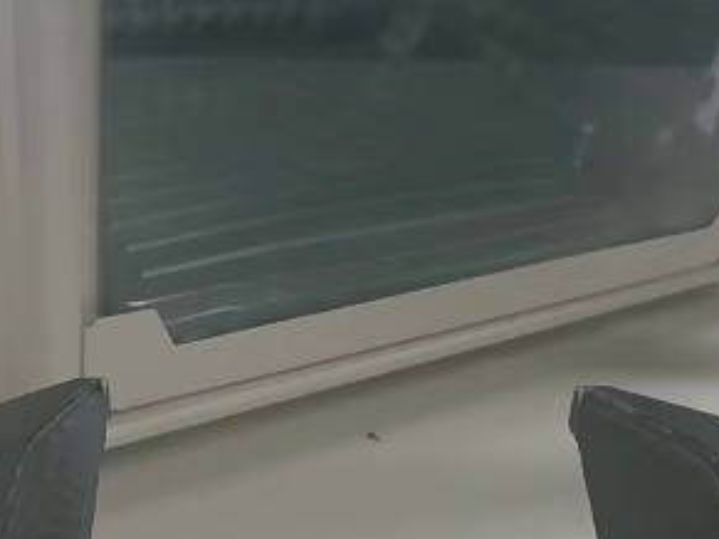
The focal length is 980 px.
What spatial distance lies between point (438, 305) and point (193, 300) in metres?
0.073

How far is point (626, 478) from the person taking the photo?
0.304 feet

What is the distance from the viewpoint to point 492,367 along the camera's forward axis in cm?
33.2

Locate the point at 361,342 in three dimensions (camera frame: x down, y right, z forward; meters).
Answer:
(0.020, 0.000, 0.271)

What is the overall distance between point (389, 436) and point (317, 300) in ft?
0.176

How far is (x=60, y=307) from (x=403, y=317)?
101 millimetres

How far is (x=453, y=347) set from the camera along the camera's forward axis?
29.2cm

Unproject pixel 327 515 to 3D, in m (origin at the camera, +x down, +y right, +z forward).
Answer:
(0.067, -0.009, 0.261)

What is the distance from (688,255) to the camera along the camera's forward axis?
34.4 centimetres

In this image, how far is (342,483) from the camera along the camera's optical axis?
274mm

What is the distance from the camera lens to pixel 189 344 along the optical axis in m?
0.238

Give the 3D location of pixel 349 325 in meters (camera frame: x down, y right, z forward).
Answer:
(0.015, -0.003, 0.268)

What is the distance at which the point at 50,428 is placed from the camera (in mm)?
81

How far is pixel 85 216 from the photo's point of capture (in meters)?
0.211

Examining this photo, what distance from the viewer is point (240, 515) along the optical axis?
257 mm

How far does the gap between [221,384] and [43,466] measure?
172 mm

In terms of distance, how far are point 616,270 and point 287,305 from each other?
0.395 feet
